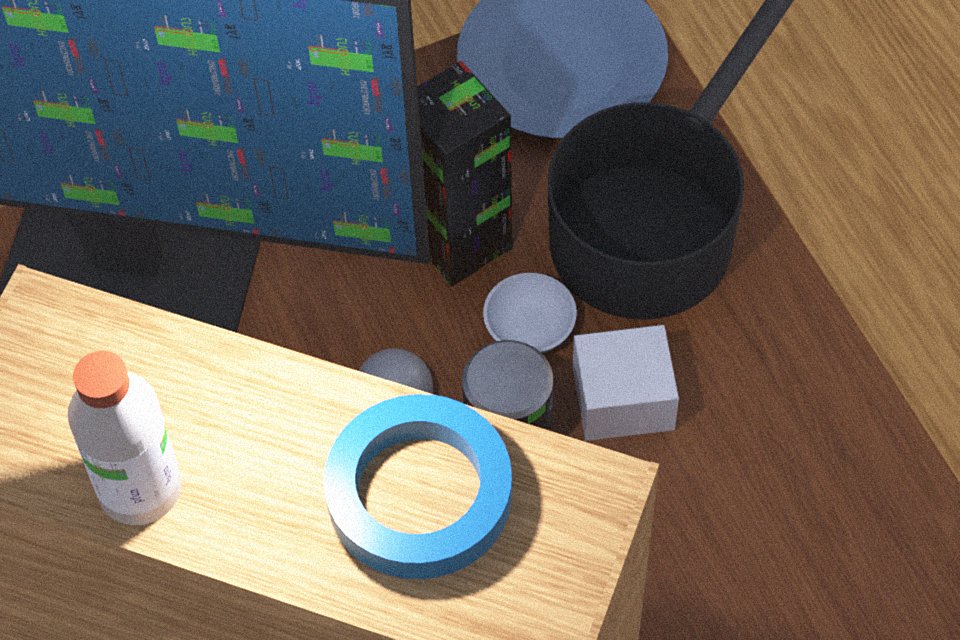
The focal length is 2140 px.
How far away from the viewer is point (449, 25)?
296.7 centimetres

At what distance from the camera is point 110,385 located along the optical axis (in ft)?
3.910

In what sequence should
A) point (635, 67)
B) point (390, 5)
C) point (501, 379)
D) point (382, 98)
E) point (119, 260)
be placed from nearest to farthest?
point (390, 5), point (382, 98), point (501, 379), point (119, 260), point (635, 67)

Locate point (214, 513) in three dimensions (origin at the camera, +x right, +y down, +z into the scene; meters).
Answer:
(-0.162, 0.118, 1.309)

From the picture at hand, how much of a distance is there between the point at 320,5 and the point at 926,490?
2.211ft

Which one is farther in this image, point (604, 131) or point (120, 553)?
point (604, 131)

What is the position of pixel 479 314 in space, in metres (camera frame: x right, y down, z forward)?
(0.000, -0.005, 1.897)

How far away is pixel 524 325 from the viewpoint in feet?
6.188

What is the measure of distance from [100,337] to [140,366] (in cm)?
3.5

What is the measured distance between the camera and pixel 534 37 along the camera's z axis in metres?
2.048

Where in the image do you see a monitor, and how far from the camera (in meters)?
(206, 141), 1.690 meters

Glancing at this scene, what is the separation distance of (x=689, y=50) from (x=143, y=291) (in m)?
1.236

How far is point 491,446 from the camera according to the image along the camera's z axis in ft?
4.270

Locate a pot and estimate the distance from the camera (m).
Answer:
(652, 196), 1.953 m

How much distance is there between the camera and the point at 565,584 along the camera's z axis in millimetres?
1281

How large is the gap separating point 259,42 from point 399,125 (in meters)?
0.129

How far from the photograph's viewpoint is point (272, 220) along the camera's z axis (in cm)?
177.5

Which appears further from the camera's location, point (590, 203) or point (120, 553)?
point (590, 203)

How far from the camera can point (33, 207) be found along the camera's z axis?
1825mm
